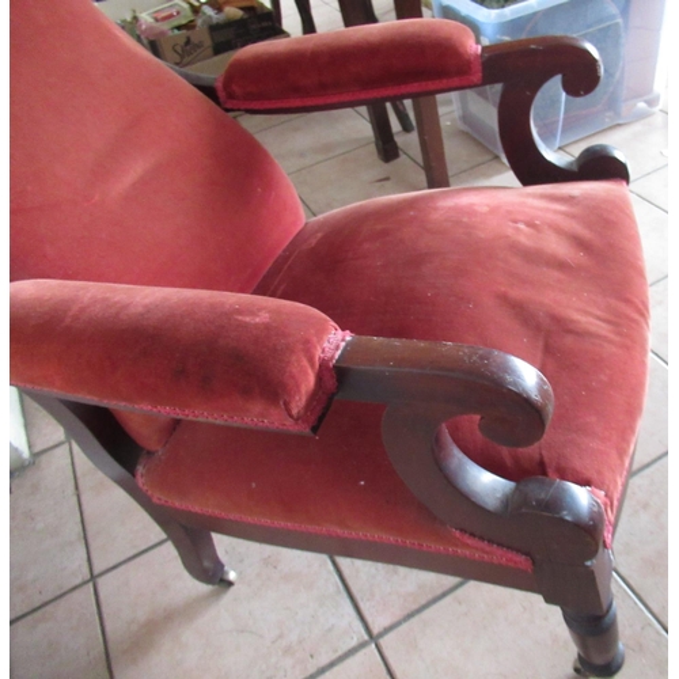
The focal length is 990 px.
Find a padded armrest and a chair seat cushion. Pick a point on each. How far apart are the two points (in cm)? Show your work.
Padded armrest: at (175, 352), depth ≈ 91.1 cm
Chair seat cushion: at (456, 296), depth ≈ 115.6 cm
Difference in the image plane ≈ 29.4 cm
Depth difference = 115.6 - 91.1 = 24.5 cm
Straight-line distance = sqrt(difference in the image plane^2 + depth difference^2) = sqrt(29.4^2 + 24.5^2) = 38.3 cm
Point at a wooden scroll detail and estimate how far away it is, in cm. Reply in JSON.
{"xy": [452, 473], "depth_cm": 96.2}
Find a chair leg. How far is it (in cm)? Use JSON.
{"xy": [121, 474], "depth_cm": 119.2}
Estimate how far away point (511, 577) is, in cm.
105.1
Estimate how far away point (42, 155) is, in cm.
117.7
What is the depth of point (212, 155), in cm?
135.8
